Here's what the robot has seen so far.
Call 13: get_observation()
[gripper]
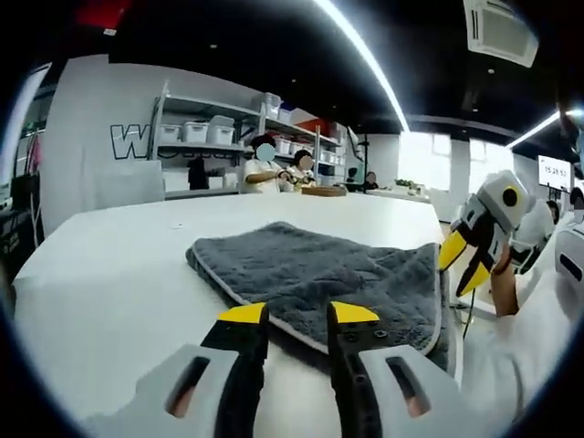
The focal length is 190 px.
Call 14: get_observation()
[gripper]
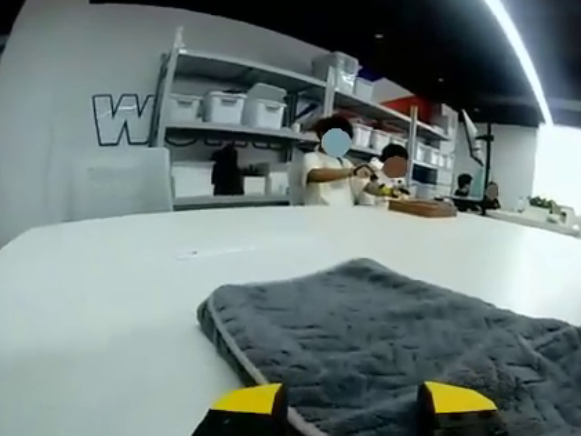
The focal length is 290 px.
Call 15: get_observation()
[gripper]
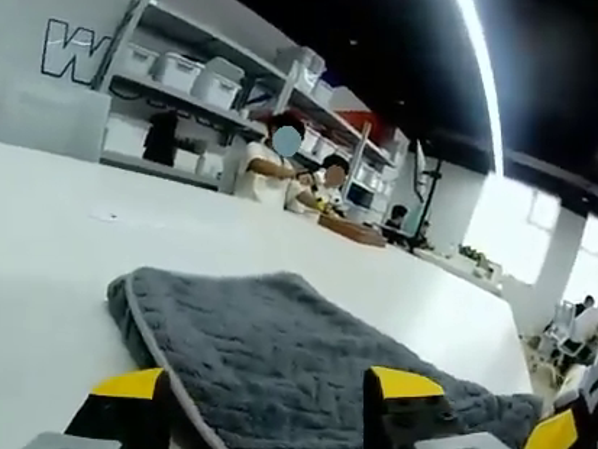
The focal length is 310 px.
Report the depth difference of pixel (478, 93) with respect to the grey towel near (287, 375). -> ~277.9 cm
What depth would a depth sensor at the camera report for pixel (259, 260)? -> ~49.6 cm
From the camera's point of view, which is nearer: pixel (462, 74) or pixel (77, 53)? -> pixel (77, 53)
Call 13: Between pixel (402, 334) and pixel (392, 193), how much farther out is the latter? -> ~268.2 cm
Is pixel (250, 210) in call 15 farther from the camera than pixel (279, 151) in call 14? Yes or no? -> no
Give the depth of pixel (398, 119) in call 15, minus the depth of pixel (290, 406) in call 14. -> 444.9 cm
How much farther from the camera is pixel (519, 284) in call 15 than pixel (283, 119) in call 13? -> 131.6 cm
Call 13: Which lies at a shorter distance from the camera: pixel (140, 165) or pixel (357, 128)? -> pixel (140, 165)
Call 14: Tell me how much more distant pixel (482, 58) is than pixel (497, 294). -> ~237.2 cm
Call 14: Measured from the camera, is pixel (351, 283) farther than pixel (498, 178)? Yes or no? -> no
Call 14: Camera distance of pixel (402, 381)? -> ~13.5 cm
